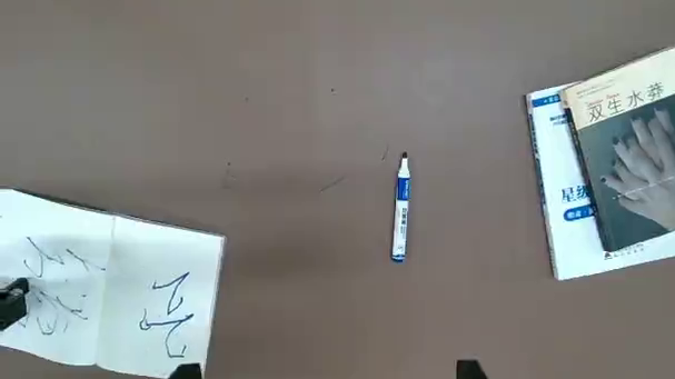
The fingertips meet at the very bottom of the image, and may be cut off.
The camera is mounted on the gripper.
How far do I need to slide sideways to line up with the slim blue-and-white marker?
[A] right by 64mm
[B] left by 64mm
A
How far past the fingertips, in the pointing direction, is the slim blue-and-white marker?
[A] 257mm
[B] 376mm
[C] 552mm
B
